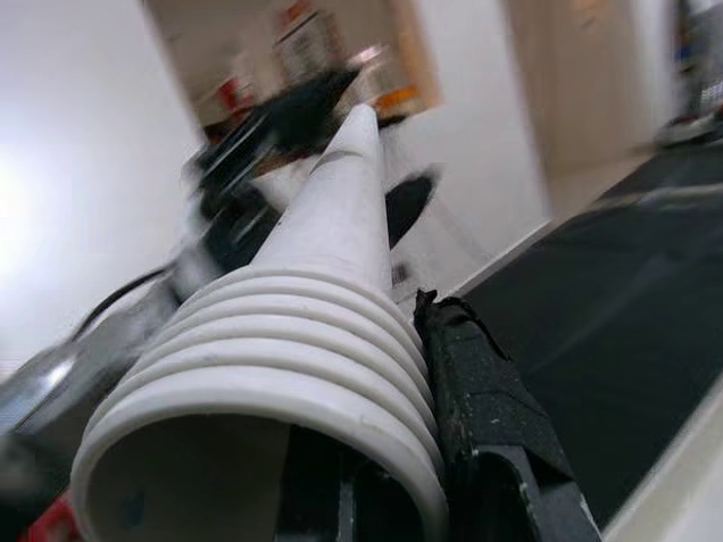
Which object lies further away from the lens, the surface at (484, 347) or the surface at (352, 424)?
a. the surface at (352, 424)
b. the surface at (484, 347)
b
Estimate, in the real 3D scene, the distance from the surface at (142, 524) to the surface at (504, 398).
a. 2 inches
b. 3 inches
a
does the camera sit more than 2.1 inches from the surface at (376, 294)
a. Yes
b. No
a
